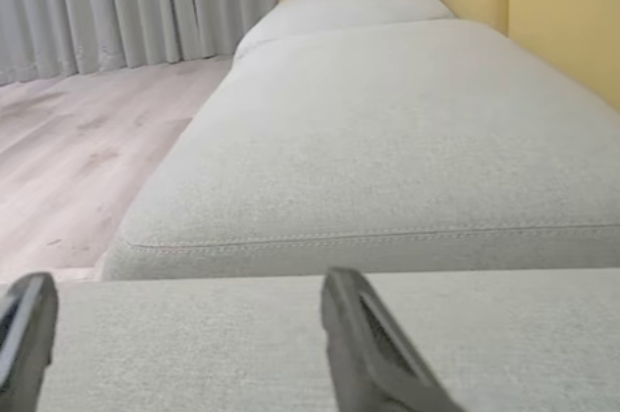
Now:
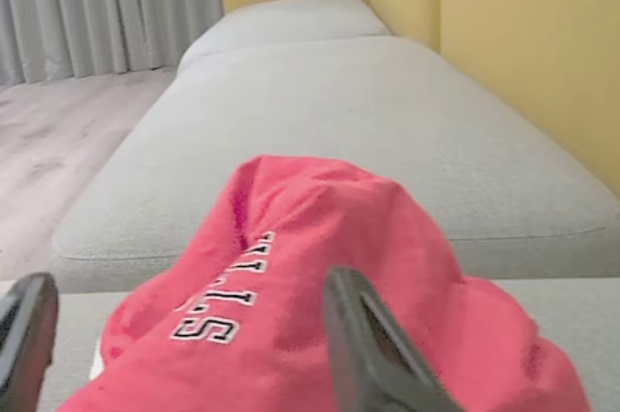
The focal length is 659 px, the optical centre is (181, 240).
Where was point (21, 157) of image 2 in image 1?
[78, 147]
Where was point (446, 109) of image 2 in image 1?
[521, 93]
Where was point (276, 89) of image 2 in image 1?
[339, 75]
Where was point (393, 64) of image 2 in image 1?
[460, 48]
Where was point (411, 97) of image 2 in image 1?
[483, 82]
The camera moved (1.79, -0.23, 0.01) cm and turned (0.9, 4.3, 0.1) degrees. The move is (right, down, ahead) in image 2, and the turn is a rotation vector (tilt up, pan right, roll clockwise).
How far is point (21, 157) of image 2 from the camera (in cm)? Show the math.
Match in image 1: (78, 147)
Lens distortion: small
Corrected for the turn = (78, 147) rotated by (-0.9, -4.3, -0.1) degrees = (27, 156)
Shift in x = 27 - 21 = 6 px, too small to triangulate
Depth by eye: about 225.6 cm
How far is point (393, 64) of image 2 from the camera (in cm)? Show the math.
Match in image 1: (460, 48)
Lens distortion: small
Corrected for the turn = (460, 48) rotated by (-0.9, -4.3, -0.1) degrees = (402, 64)
Shift in x = 402 - 393 = 9 px, too small to triangulate
Depth by eye: about 111.8 cm
